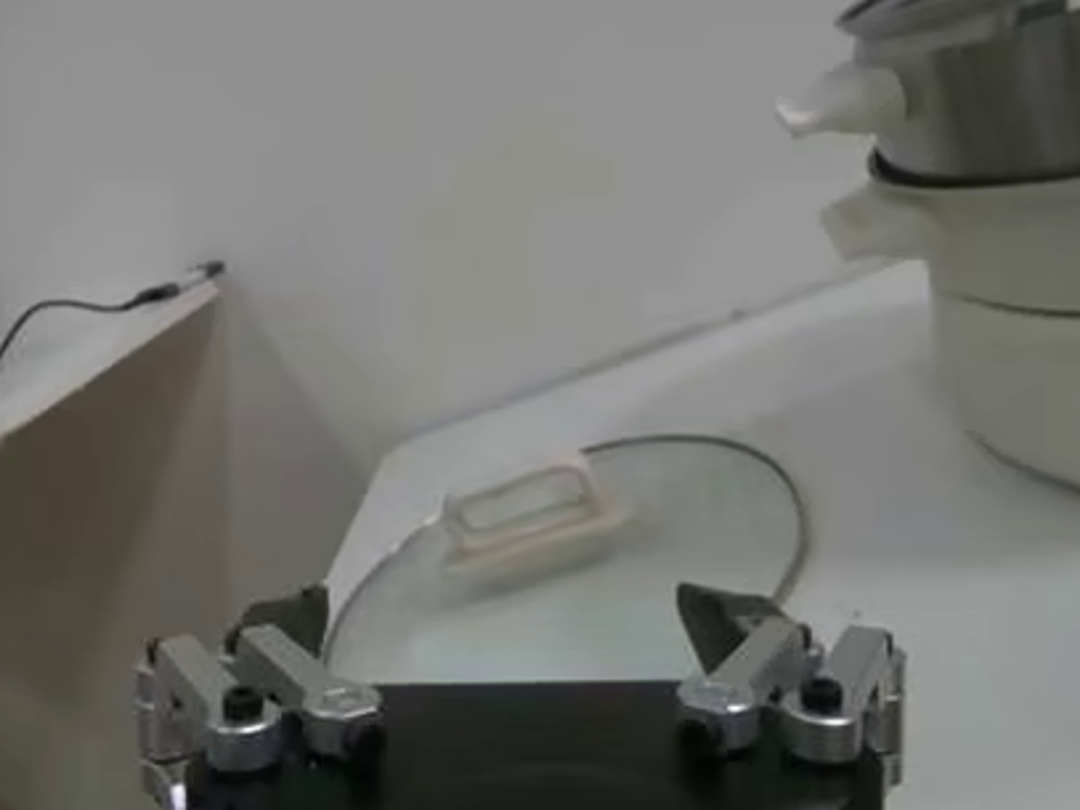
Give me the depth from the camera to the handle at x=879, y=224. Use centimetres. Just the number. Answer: 38.2
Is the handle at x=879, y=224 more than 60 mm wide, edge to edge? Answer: no
